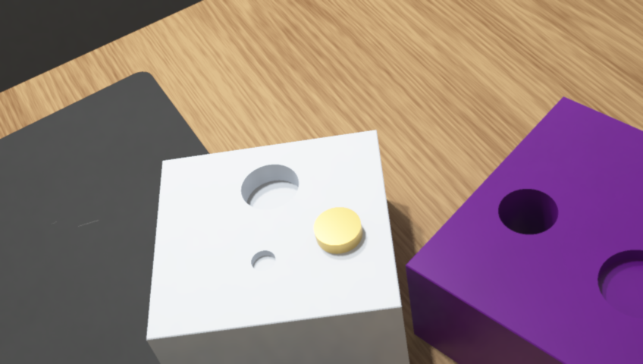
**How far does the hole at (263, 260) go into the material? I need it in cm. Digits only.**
0.4

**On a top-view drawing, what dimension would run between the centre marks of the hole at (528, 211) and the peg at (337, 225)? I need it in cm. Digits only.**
9.3

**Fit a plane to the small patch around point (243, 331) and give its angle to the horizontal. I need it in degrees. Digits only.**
89

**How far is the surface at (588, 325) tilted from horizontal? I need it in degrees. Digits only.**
0

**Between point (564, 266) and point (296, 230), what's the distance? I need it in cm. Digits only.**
13.2

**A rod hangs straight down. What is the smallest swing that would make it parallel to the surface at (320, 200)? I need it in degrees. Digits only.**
90

